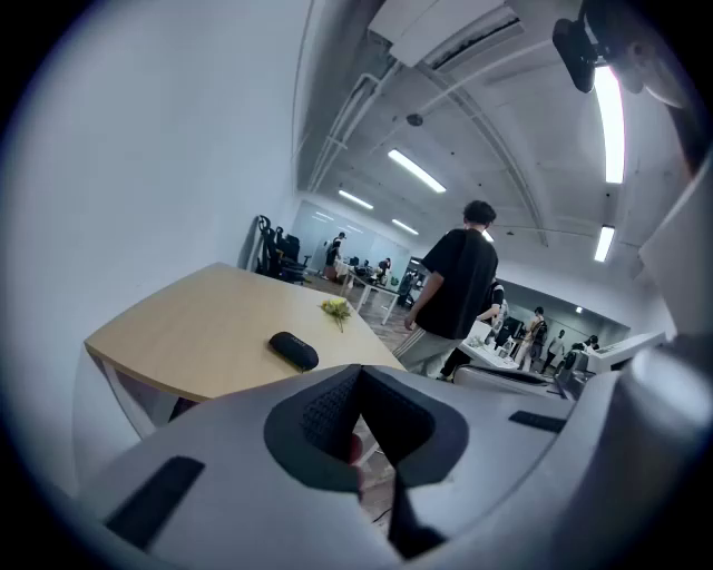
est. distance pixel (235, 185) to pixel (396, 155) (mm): 2407
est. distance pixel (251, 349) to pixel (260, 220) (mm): 1723
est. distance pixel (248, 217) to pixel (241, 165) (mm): 691
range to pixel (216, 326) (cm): 44
